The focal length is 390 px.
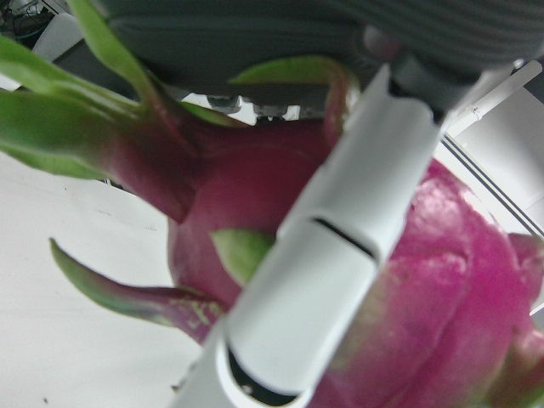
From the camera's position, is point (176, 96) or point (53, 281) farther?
point (53, 281)

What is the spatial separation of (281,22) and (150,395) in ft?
2.40

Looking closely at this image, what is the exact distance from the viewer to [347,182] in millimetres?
77

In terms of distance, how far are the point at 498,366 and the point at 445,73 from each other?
0.261 ft

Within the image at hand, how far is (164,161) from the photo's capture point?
0.11 m

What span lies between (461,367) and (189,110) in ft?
0.33

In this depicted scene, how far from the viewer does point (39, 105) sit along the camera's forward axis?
0.10 m

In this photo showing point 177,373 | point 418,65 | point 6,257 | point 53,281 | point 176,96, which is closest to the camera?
point 418,65

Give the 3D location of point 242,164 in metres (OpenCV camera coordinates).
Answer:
(-0.008, -0.010, 0.103)

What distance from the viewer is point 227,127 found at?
0.11m

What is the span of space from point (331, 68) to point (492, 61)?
0.113 ft

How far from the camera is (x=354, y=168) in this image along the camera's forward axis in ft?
0.25

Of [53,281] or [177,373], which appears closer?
[53,281]

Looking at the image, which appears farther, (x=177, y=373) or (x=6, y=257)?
(x=177, y=373)

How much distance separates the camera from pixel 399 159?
0.08 m

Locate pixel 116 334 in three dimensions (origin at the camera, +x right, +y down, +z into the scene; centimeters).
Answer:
(-28.0, 23.7, 70.3)

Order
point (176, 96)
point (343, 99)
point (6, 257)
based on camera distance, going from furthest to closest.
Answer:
1. point (6, 257)
2. point (176, 96)
3. point (343, 99)

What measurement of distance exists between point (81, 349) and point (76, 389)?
2.69 inches

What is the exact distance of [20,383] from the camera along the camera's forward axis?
489mm

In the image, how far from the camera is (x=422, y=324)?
0.321 ft

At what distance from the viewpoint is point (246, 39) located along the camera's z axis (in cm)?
8.7

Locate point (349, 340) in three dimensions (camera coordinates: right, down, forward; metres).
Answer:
(0.019, 0.035, 0.098)

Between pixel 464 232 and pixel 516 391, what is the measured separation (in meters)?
0.05
